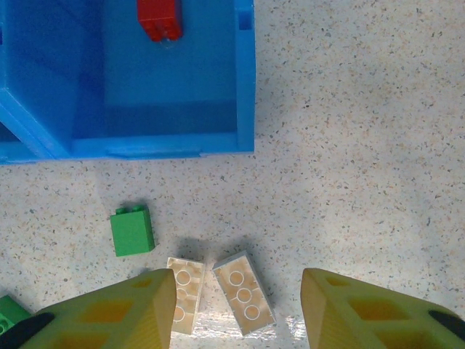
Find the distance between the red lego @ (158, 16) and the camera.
About 9.1 inches.
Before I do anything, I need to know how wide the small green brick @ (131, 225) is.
About 1.3 inches.
